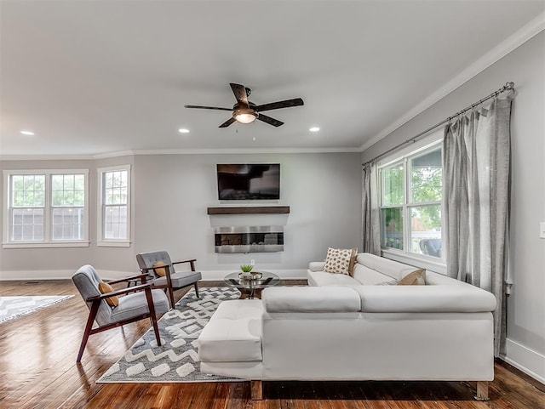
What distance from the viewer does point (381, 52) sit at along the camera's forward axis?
8.18 feet

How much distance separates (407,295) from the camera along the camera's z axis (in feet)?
6.44

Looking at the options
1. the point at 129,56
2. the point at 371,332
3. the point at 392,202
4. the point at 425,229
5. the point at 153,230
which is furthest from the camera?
the point at 153,230

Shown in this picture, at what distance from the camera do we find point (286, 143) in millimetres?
5555

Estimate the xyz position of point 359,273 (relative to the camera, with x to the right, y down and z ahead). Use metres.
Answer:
(1.24, 0.98, 4.05)

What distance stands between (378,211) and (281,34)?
3601 mm

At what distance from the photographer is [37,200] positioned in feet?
20.9

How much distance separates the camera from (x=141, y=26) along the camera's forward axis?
83.6 inches

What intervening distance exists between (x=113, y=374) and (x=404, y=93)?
407 cm

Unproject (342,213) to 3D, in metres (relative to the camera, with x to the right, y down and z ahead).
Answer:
(1.47, 0.18, 5.98)

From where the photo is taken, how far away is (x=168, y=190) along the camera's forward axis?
597 centimetres

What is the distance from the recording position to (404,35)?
2.26 metres

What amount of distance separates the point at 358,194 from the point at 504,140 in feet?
11.8

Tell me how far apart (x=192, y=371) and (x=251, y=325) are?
0.70 metres

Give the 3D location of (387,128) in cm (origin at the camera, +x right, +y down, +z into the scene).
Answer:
(187, -123, 462)

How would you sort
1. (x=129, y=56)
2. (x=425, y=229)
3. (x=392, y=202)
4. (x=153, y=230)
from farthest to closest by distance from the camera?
(x=153, y=230)
(x=392, y=202)
(x=425, y=229)
(x=129, y=56)

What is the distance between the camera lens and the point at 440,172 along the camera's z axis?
3.51m

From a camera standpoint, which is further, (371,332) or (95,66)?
(95,66)

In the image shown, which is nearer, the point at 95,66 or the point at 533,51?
the point at 533,51

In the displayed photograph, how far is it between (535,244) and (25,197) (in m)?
8.68

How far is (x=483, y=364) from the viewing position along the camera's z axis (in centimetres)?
194

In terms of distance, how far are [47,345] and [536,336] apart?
14.6ft

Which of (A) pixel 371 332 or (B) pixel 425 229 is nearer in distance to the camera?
(A) pixel 371 332
